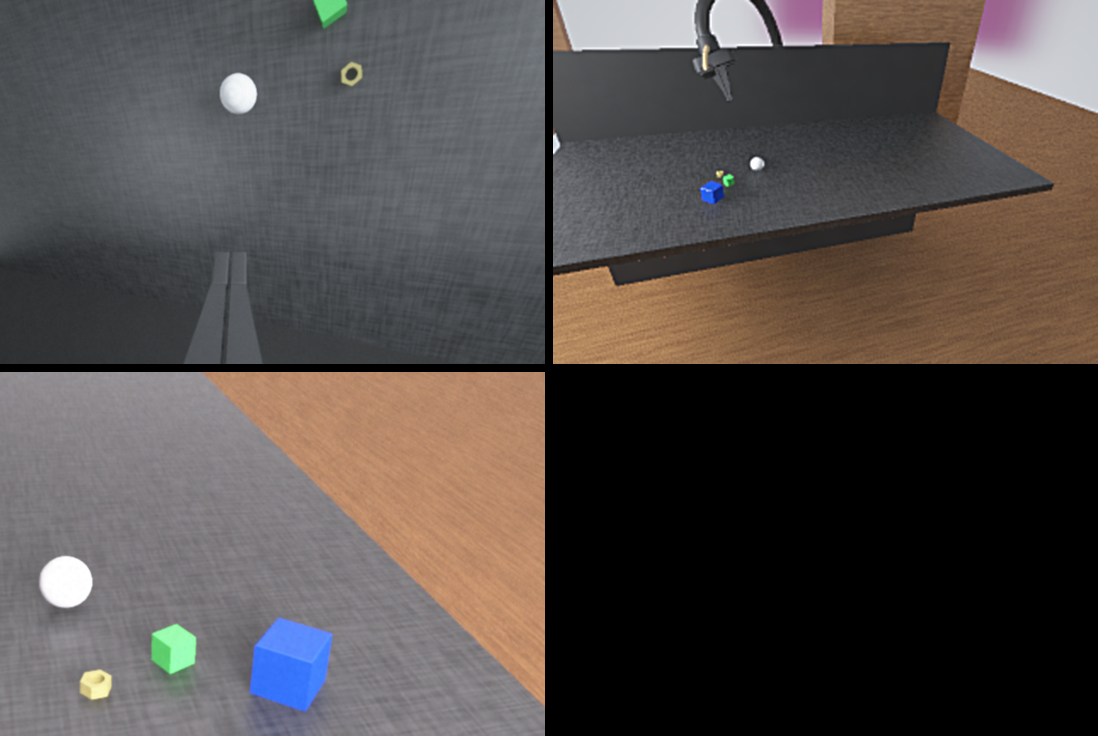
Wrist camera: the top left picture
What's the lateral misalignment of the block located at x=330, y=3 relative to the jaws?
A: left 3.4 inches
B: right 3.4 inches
B
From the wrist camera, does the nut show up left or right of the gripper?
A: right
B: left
A
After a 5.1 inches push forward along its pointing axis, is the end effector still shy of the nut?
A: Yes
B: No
A
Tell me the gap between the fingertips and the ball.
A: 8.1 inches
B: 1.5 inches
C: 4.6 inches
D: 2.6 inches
A
